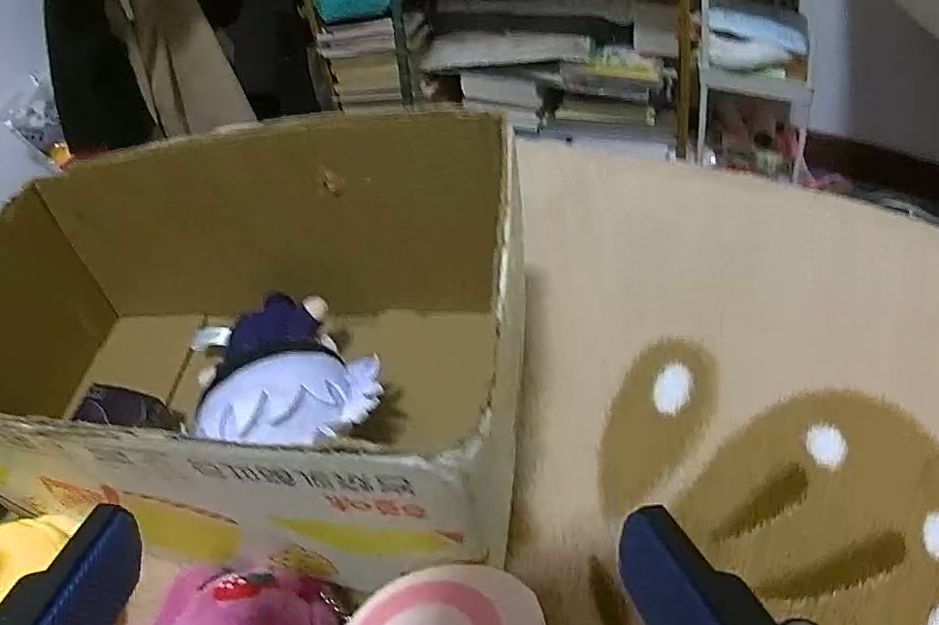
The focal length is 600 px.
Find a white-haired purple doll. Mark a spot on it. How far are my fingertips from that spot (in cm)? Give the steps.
Where the fingertips would meet: pixel (386, 507), depth ≈ 12.9 cm
White-haired purple doll: pixel (287, 378), depth ≈ 21.8 cm
Forward = object depth − fingertip depth = 21.8 − 12.9 = 8.9 cm
Right of the fingertips ≈ -3.5 cm
Down from the fingertips ≈ -2.3 cm
Distance = √(forward² + right² + down²) = √(8.9² + (-3.5)² + (-2.3)²) = 9.8 cm
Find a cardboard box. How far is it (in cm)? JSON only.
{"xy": [287, 475], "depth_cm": 13.4}
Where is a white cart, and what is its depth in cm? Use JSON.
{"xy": [758, 19], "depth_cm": 71.4}
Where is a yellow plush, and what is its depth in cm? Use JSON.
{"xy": [6, 557], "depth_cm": 19.9}
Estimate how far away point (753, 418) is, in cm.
21.9
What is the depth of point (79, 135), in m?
1.04
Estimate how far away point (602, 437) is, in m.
0.23
